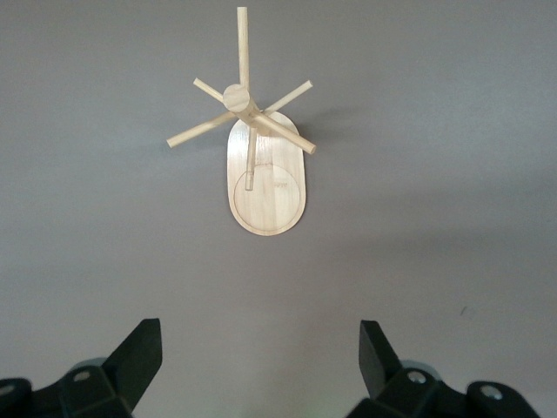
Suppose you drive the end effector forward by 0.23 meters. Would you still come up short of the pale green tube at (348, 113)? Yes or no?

Pale green tube not visible.

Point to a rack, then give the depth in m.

(265, 186), 0.598 meters

